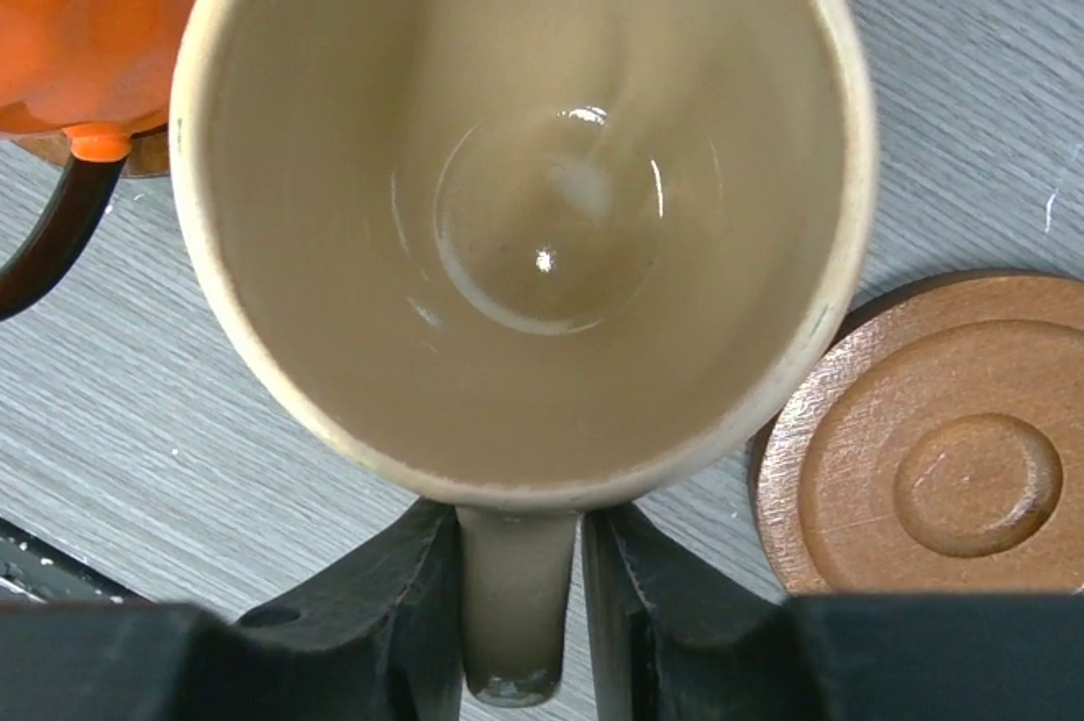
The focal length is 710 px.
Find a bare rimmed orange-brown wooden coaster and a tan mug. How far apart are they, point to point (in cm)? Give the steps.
Bare rimmed orange-brown wooden coaster: pixel (991, 449), depth: about 18.0 cm
Tan mug: pixel (527, 195), depth: about 15.2 cm
Gap in the image plane: about 13.1 cm
Depth gap = 18.0 - 15.2 = 2.8 cm
Distance = sqrt(gap in the image plane^2 + depth gap^2) = sqrt(13.1^2 + 2.8^2) = 13.4 cm
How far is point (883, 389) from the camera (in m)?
0.176
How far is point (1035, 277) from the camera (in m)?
0.161
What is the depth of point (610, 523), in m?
0.111
